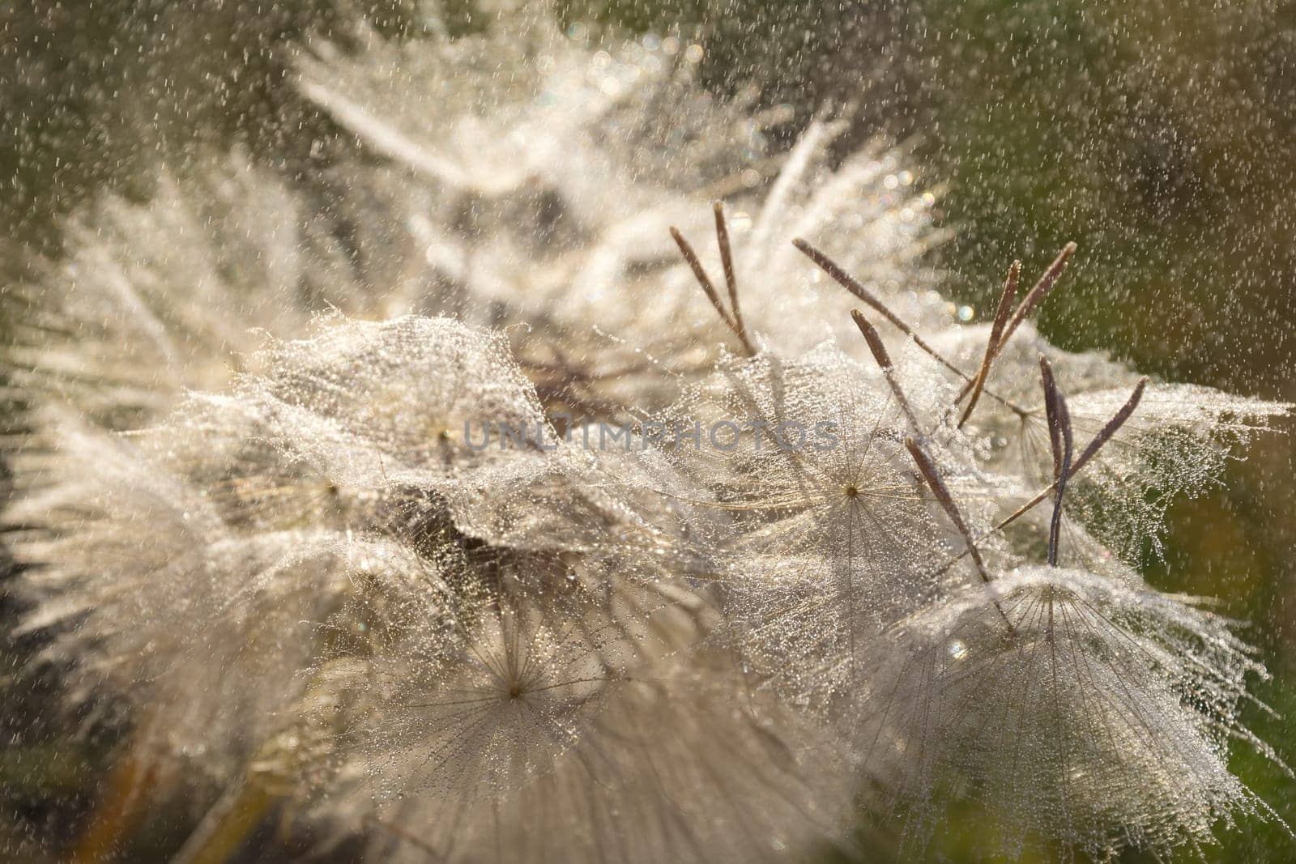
### Give the depth of the spot at pixel <428, 513> relative to the camera.
a. 9 centimeters b. 15 centimeters c. 5 centimeters d. 3 centimeters
a

### Give the depth of the backlit seed parachute at <803, 511> relative to the camera.
a. 8 centimeters b. 5 centimeters
a

### Give the depth of the slender brown seed at <888, 315> relative to the camera.
a. 16 centimeters b. 9 centimeters c. 5 centimeters d. 3 centimeters
b

### Give the depth of the spot at pixel <201, 474> relative to the camera.
a. 2 centimeters b. 10 centimeters c. 5 centimeters d. 22 centimeters
b

### Give the depth of the spot at pixel <1088, 717> relative to the camera.
a. 8 centimeters b. 15 centimeters
a

### Give the depth of the spot at pixel <788, 546> relative to the camera.
a. 8 centimeters b. 3 centimeters c. 5 centimeters
a

### How far is the slender brown seed at <888, 315> to the spot at pixel <1088, 717>?
a. 1 centimeter b. 3 centimeters c. 6 centimeters d. 2 centimeters
b

